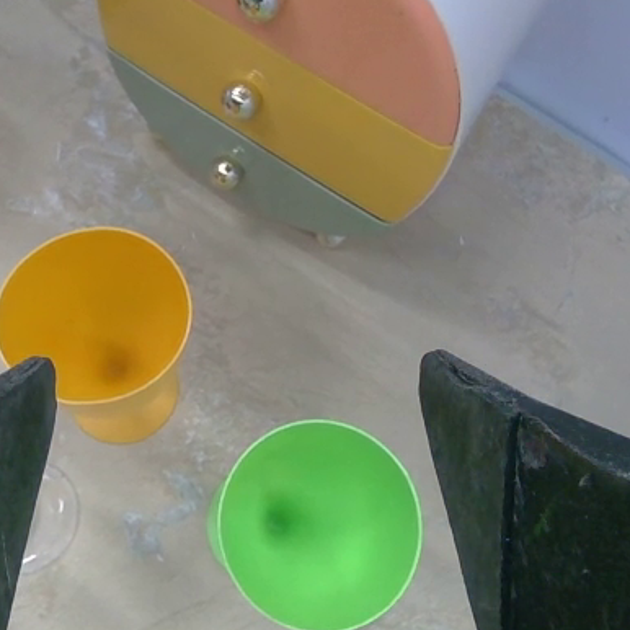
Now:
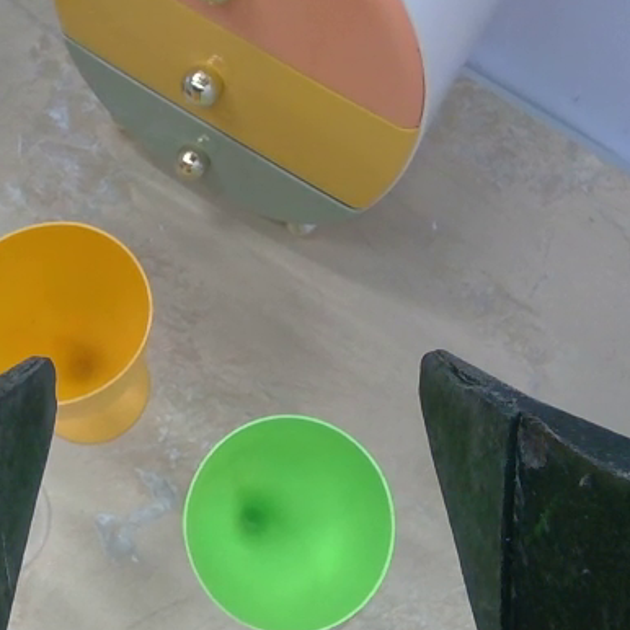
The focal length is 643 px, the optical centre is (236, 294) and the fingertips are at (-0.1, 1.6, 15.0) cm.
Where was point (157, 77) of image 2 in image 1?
[197, 90]
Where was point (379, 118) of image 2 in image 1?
[414, 135]
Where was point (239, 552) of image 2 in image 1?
[265, 553]
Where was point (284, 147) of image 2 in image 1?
[319, 161]
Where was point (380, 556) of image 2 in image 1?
[406, 562]
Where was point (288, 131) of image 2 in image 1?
[323, 145]
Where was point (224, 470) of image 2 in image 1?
[254, 473]
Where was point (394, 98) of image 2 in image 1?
[429, 116]
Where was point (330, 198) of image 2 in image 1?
[362, 211]
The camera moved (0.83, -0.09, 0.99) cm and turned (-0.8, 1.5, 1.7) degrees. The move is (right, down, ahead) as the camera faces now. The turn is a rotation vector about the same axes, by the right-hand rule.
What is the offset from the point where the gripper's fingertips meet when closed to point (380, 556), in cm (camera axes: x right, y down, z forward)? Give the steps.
Same point in image 1: (406, 562)
Lens distortion: small
With the camera's turn undone = (406, 562) rotated by (0.8, -1.5, -1.7) degrees = (395, 545)
Shift in x = 395 − 380 = 15 px
Pixels from centre = 395 − 236 = 159 px
Depth = (focal length × move right − pixels from centre × move ahead) ÷ shift = (643 × 0.83 − 159 × 0.99) ÷ 15 = (533.69 − 157.41) ÷ 15 = 376.28 ÷ 15 = 25.1 cm
Right of the camera = (x − centre x) × depth ÷ focal length = (380 − 236) × 25.1 ÷ 643 = 5.6 cm
Down from the camera = (y − centre y) × depth ÷ focal length = (556 − 294) × 25.1 ÷ 643 = 10.2 cm
From the fingertips = (right, down, depth) − fingertips = (5.6, 10.2, 25.1) − (-0.1, 1.6, 15.0) = (5.7, 8.6, 10.1) cm
Between the fingers? no
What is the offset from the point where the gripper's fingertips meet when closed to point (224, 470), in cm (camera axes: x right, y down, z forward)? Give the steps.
Same point in image 1: (254, 473)
Lens distortion: small
With the camera's turn undone = (254, 473) rotated by (0.8, -1.5, -1.7) degrees = (242, 463)
Shift in x = 242 − 224 = 18 px
Pixels from centre = 242 − 236 = 6 px
Depth = (focal length × move right − pixels from centre × move ahead) ÷ shift = (643 × 0.83 − 6 × 0.99) ÷ 18 = (533.69 − 5.94) ÷ 18 = 527.75 ÷ 18 = 29.3 cm
Right of the camera = (x − centre x) × depth ÷ focal length = (224 − 236) × 29.3 ÷ 643 = -0.5 cm
Down from the camera = (y − centre y) × depth ÷ focal length = (470 − 294) × 29.3 ÷ 643 = 8.0 cm
From the fingertips = (right, down, depth) − fingertips = (-0.5, 8.0, 29.3) − (-0.1, 1.6, 15.0) = (-0.4, 6.4, 14.3) cm
Between the fingers? no
